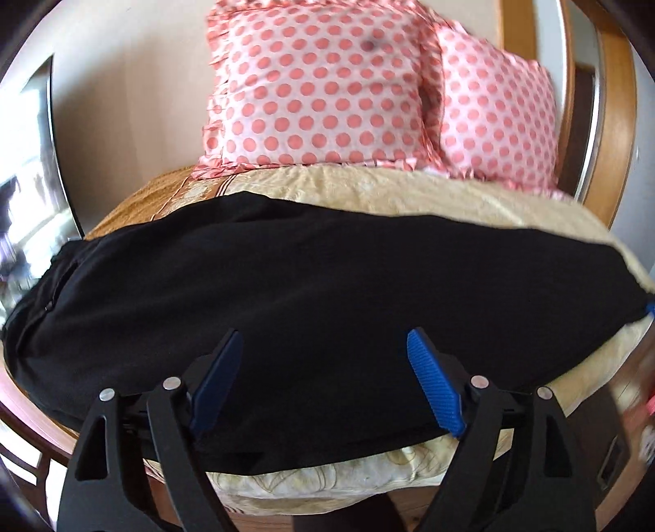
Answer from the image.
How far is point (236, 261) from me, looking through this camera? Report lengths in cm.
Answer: 21 cm
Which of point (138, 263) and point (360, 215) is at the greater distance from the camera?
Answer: Point (360, 215)
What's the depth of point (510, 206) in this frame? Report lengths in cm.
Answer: 35 cm
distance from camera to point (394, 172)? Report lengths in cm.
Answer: 43 cm
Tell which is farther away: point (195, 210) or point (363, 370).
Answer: Point (195, 210)
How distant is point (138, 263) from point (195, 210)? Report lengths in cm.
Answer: 9 cm
